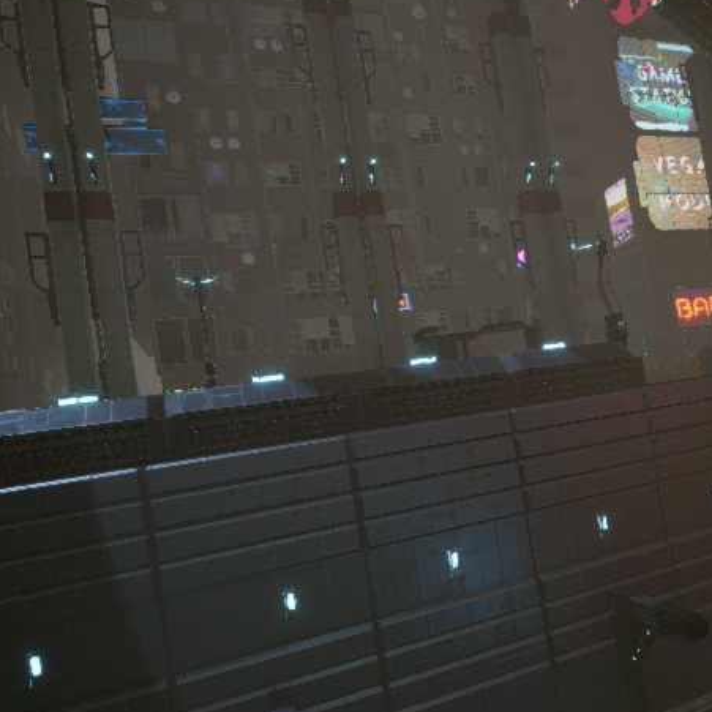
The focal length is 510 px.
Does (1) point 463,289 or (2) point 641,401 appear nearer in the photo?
(2) point 641,401

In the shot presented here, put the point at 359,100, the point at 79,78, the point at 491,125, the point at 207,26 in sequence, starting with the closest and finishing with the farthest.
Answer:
the point at 79,78
the point at 359,100
the point at 207,26
the point at 491,125

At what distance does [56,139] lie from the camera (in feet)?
65.7

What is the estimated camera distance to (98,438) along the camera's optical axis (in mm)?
14850

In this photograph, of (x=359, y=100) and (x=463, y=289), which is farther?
(x=463, y=289)

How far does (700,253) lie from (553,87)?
1610 cm

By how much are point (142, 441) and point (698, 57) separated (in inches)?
1382

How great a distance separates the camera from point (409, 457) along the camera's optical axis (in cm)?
1629

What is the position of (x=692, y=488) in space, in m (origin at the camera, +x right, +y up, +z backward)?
(13.54, -5.36, -18.97)

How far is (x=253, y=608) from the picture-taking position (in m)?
14.5

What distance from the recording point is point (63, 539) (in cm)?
1363

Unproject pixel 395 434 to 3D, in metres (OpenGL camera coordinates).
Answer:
(1.33, -2.65, -16.32)

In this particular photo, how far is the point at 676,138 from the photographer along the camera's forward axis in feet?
117

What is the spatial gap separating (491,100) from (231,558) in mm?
30940

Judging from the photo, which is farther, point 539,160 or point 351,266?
point 539,160

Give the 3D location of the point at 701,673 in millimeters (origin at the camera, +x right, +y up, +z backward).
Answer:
(13405, -12296, -17514)

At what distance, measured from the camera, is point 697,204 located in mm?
35059

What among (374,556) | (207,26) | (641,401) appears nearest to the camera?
(374,556)

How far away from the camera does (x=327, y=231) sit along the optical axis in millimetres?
29420

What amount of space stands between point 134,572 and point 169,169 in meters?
19.6

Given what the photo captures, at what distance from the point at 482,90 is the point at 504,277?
12116 millimetres

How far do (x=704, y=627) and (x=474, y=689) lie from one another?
288 inches

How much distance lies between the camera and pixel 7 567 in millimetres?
13218
